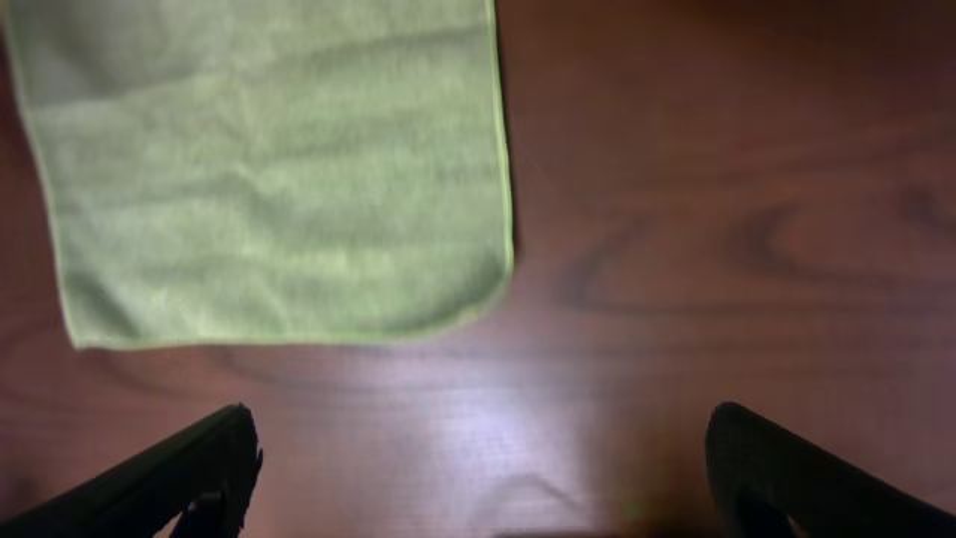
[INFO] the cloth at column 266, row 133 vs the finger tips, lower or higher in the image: Higher
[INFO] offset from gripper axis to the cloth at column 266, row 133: Left: 12.5 cm; up: 2.4 cm
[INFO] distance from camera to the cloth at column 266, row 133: 28.8 cm
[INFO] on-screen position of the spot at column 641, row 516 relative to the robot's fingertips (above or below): Below
